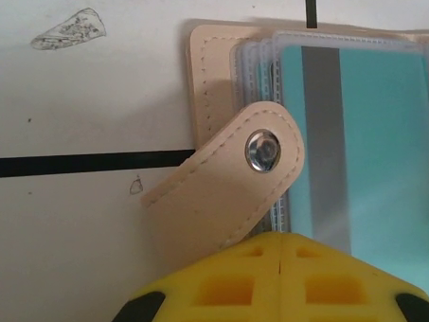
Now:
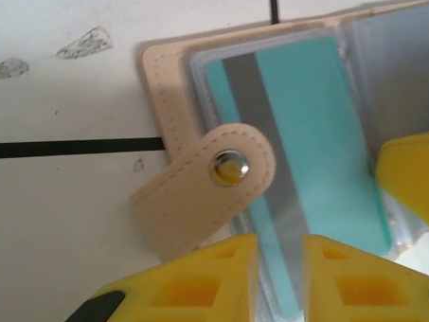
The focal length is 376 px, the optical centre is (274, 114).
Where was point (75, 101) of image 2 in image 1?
[54, 105]
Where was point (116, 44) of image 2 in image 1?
[110, 32]
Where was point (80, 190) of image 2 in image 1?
[60, 220]
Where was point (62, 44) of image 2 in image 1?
[39, 29]
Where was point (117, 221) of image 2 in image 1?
[108, 258]
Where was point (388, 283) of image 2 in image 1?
on the gripper
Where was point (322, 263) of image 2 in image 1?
on the gripper
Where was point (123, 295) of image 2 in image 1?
on the gripper
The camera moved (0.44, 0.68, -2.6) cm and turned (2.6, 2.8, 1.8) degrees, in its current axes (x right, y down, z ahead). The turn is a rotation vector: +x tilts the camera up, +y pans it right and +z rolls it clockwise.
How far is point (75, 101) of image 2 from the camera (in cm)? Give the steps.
In image 1: (54, 105)
Lens distortion: small
Corrected for the turn = (54, 105) rotated by (-2.6, -2.8, -1.8) degrees = (29, 129)
Parallax in x = 29 − 75 = -46 px
Pixels from centre = 29 − 274 = -245 px
Depth = (focal length × move right − pixels from centre × move ahead) / parallax = (376 × 0.44 − (-245) × (-2.6)) / (-46) = (165.44 − 637) / (-46) = -471.56 / (-46) = 10.3 cm
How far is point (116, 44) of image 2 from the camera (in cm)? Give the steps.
In image 1: (110, 32)
Lens distortion: small
Corrected for the turn = (110, 32) rotated by (-2.6, -2.8, -1.8) degrees = (87, 54)
Parallax in x = 87 − 116 = -29 px
Pixels from centre = 87 − 274 = -187 px
Depth = (focal length × move right − pixels from centre × move ahead) / parallax = (376 × 0.44 − (-187) × (-2.6)) / (-29) = (165.44 − 486.2) / (-29) = -320.76 / (-29) = 11.1 cm
